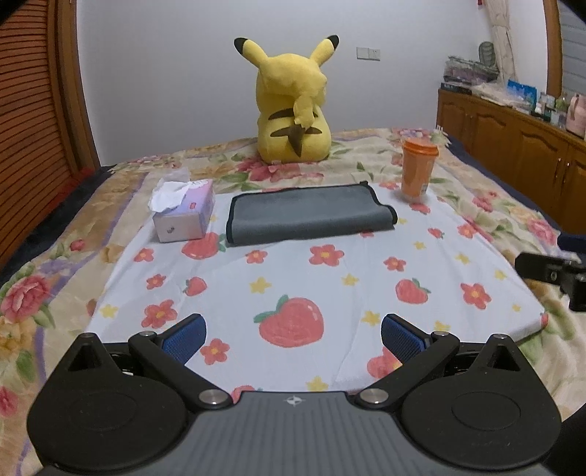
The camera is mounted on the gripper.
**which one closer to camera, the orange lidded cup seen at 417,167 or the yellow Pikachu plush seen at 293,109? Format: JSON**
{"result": "orange lidded cup"}

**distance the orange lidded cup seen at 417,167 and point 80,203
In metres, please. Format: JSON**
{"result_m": 0.886}

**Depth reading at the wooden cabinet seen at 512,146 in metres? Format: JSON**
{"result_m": 1.060}

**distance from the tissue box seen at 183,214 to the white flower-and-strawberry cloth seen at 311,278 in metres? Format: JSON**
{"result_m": 0.244}

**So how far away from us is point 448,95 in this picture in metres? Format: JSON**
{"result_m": 1.490}

